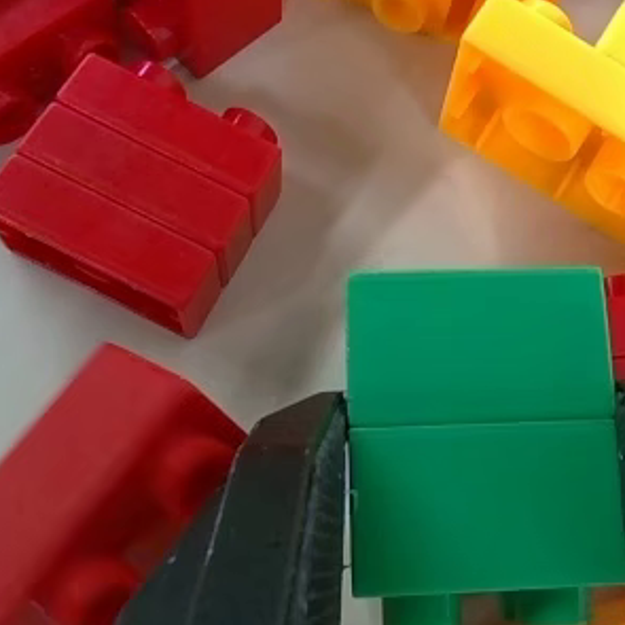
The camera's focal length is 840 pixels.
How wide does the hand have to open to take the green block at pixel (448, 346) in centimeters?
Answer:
Approximately 1.8 cm.
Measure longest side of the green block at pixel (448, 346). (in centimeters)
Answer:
Approximately 3.0 cm.
